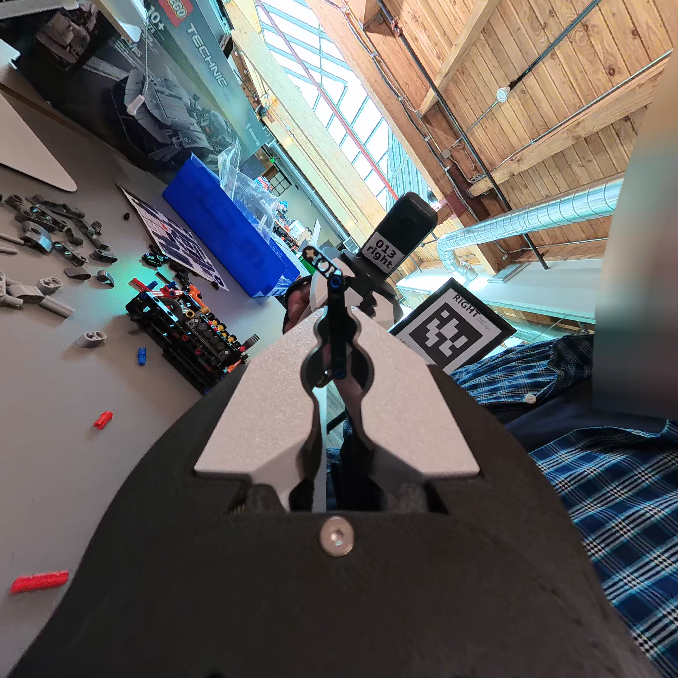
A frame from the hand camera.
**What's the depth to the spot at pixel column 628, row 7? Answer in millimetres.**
~1821 millimetres

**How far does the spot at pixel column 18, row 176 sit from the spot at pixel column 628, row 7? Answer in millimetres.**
~3308 millimetres

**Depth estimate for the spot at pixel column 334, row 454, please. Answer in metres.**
~0.427 metres

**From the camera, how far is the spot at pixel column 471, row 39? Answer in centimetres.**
~266.5 centimetres

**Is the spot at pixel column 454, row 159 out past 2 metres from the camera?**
Yes

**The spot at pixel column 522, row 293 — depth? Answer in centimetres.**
~344.0 centimetres

